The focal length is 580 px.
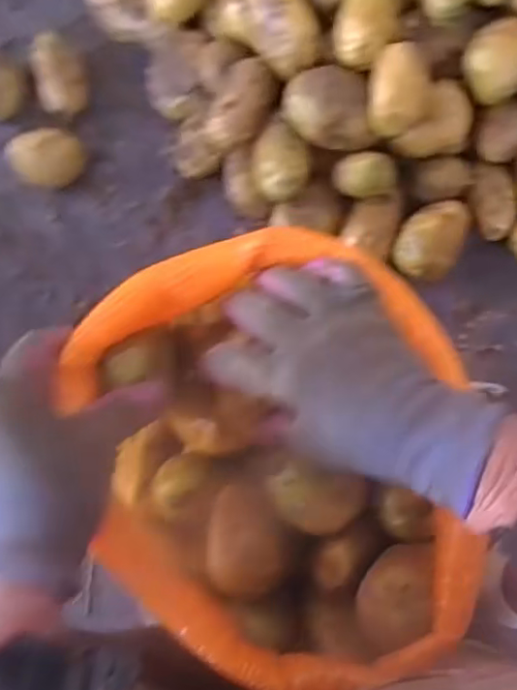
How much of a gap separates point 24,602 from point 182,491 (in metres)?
0.19

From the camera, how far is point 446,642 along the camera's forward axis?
35.0 cm

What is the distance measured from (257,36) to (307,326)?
43.6 centimetres

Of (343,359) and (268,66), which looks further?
(268,66)

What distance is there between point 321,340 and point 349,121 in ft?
1.23

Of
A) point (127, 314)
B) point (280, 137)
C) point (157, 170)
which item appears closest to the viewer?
point (127, 314)

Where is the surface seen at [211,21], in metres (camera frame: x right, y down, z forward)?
(-0.044, -0.337, 0.703)

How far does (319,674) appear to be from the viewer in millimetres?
357

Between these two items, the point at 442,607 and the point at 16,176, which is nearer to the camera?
the point at 442,607

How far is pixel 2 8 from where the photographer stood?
0.89m

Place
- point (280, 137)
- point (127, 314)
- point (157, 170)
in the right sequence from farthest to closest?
point (157, 170)
point (280, 137)
point (127, 314)

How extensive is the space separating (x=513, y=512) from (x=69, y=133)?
67.4 centimetres

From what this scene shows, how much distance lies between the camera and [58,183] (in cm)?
75.2

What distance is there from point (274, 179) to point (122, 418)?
1.272ft

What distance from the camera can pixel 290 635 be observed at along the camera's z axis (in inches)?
16.52

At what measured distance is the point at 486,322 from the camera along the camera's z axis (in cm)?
64.0

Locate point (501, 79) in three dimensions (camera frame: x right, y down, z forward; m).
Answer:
(0.238, -0.249, 0.593)

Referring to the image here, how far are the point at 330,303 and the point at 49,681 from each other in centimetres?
23.6

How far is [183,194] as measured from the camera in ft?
2.37

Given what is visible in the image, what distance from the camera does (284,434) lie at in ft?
1.11

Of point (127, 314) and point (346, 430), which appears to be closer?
point (346, 430)

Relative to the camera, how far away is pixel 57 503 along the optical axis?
0.30m

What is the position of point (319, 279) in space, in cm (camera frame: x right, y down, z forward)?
(3.6, -3.5, 33.7)
